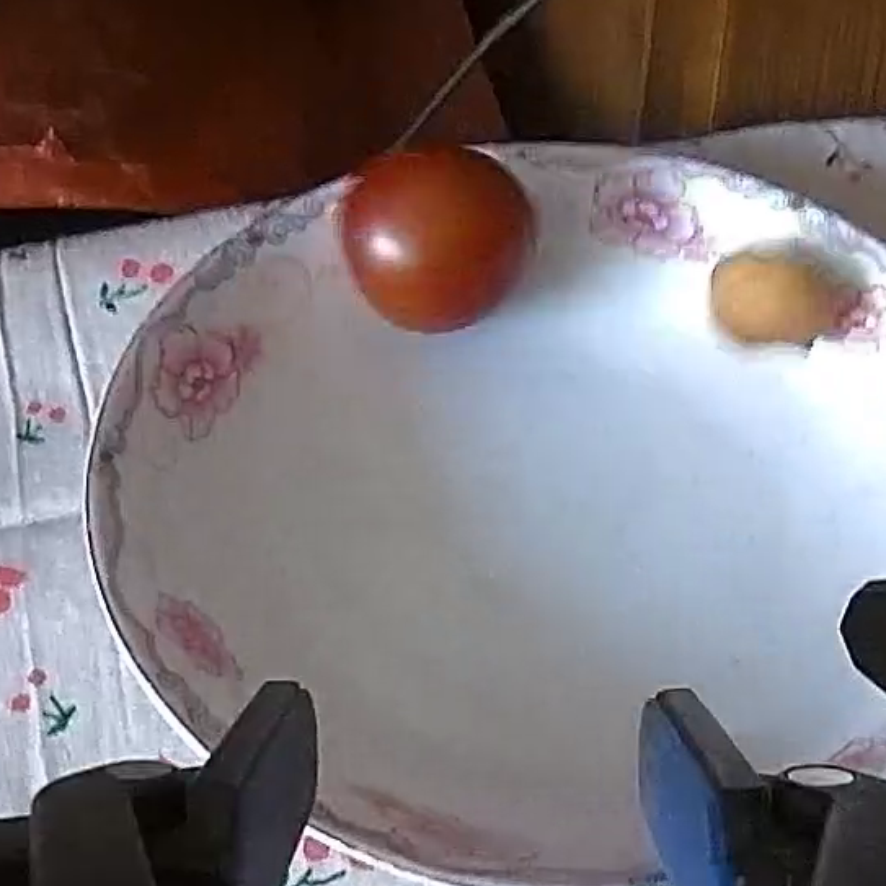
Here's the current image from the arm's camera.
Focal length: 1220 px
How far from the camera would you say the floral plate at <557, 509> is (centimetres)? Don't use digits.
Twenty-five centimetres
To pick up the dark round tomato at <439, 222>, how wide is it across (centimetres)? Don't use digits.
Four centimetres
